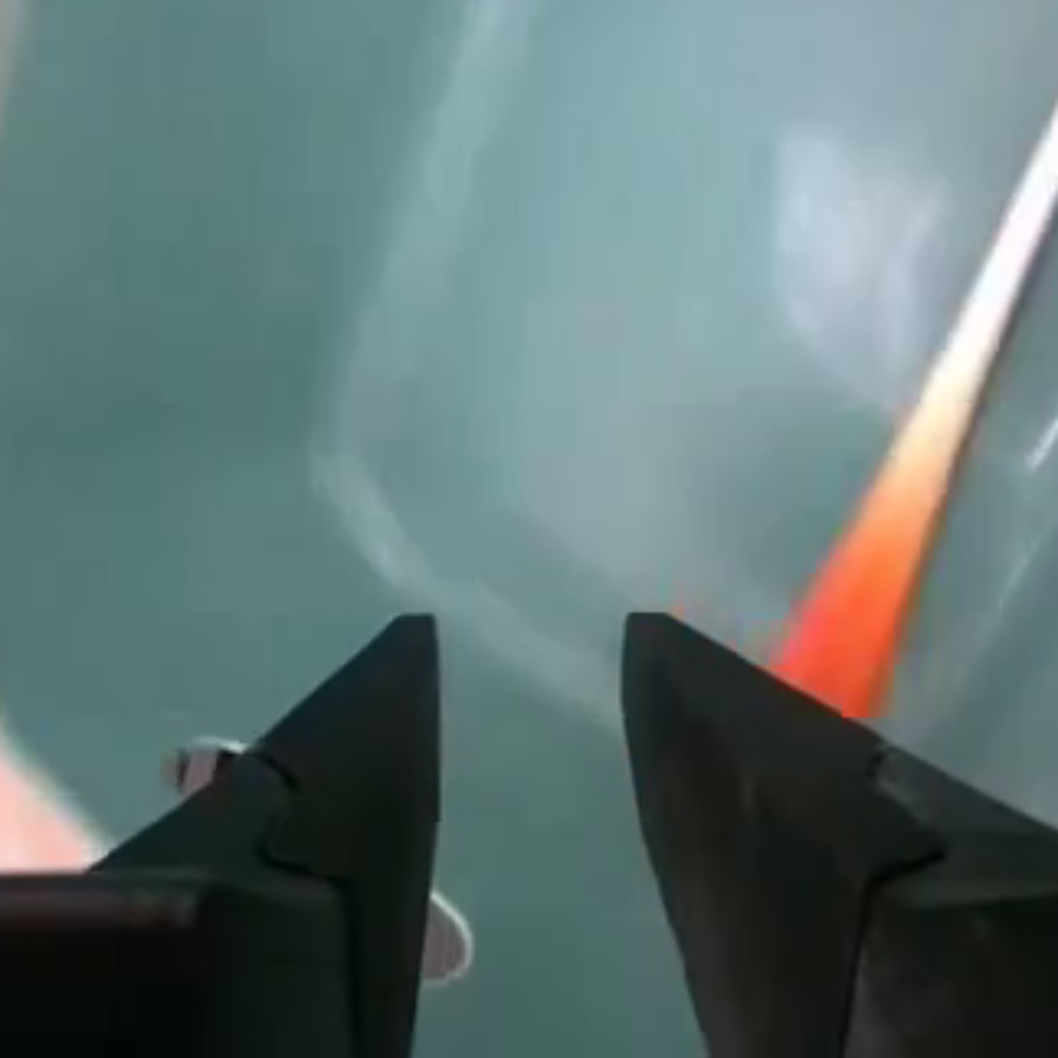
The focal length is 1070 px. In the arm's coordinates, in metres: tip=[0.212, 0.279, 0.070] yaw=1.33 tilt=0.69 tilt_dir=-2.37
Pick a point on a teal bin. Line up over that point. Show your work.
Teal bin: pixel (506, 168)
Going straight down, the gripper lands at: (749, 599)
Offset right in the image ≈ -0.040 m
Offset up in the image ≈ 0.072 m
Image right, in the arm's axes = (cos(yaw), sin(yaw)) = (cos(1.33), sin(1.33)) = (0.238, 0.971)
Image up, in the arm's axes = (-sin(yaw), cos(yaw)) = (-0.971, 0.238)
Move = offset right · image right + offset up · image up = -0.040 · (0.238, 0.971) + 0.072 · (-0.971, 0.238) = (-0.079, -0.022) m
Goal = tip + move = (0.212, 0.279) + (-0.079, -0.022) = (0.133, 0.257) m
Distance to move = √((-0.079)² + (-0.022)²) = 0.082 m
Lined up before the move (within 0.02 m)? 0.082 ≥ 0.02, so no
